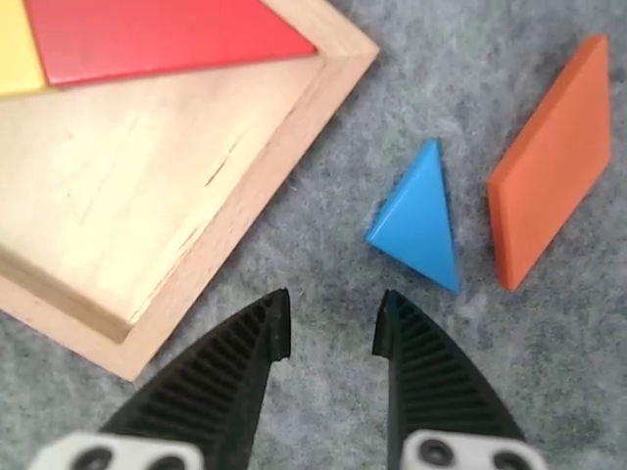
Prompt: Depth to the light blue triangle near (416,220), please. Give it in meters. Return JSON.
Response: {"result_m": 0.128}

Prompt: Distance of the spot at (177,93) from the lens? Give it in meters. Return JSON.
Response: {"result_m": 0.121}

Prompt: Can you tell how far the orange parallelogram near (549,162) is from the camera? Give it in meters. Return JSON.
Response: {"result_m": 0.125}

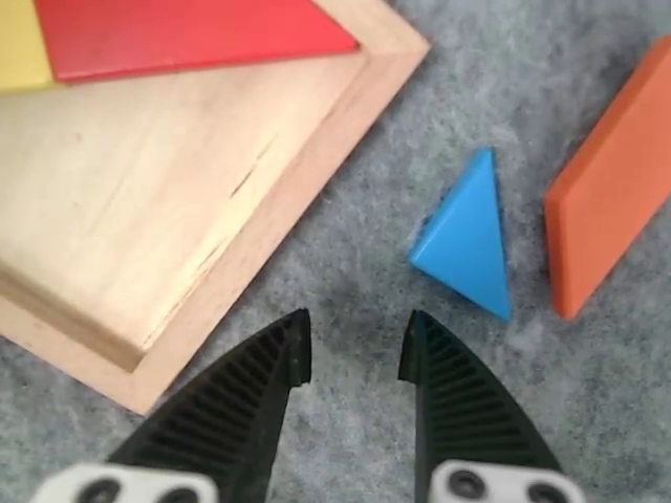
Prompt: Depth to the orange parallelogram near (612,199), please. Give it in meters. Return JSON.
Response: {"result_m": 0.121}

Prompt: Distance of the light blue triangle near (469,241) from the lens? Give it in meters. Return JSON.
Response: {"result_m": 0.122}

Prompt: Can you tell how far the spot at (577,197) is from the camera? Give it in meters. Return JSON.
Response: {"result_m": 0.120}

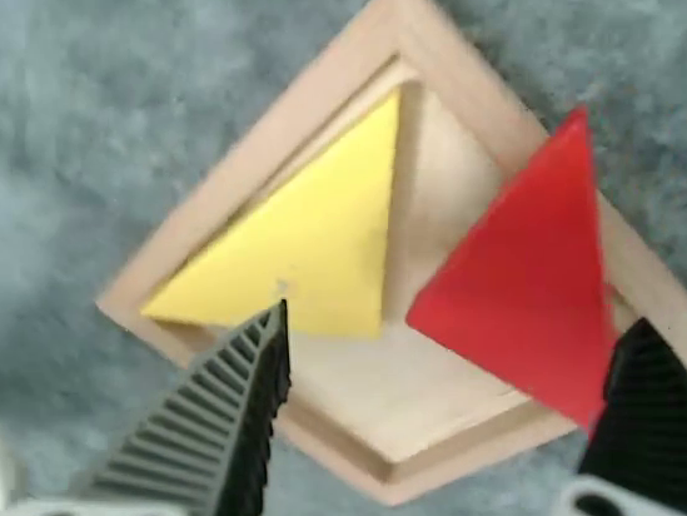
Prompt: Depth to the yellow triangle near (304,251), please. Give it in meters. Return JSON.
Response: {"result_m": 0.144}

Prompt: Distance of the spot at (20,422) from the lens? Give it in meters. Return JSON.
Response: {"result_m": 0.211}

Prompt: Can you tell how far the tray near (262,150) is from the camera? Give it in meters. Return JSON.
Response: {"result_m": 0.135}

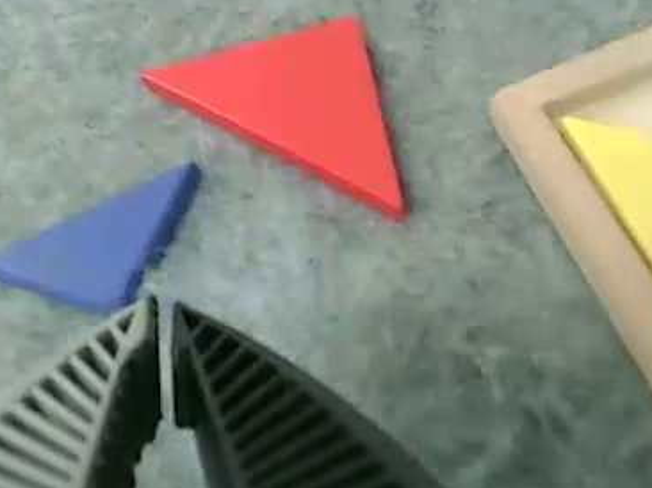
Prompt: Depth to the violet-blue triangle near (98,243), please. Give it in meters. Return JSON.
Response: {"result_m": 0.218}

Prompt: Distance of the spot at (9,348) from the lens? Give it in meters. Return JSON.
Response: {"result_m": 0.215}

Prompt: Can you tell how far the red triangle near (293,104) is from the camera? Give it in meters. Return JSON.
Response: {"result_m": 0.223}

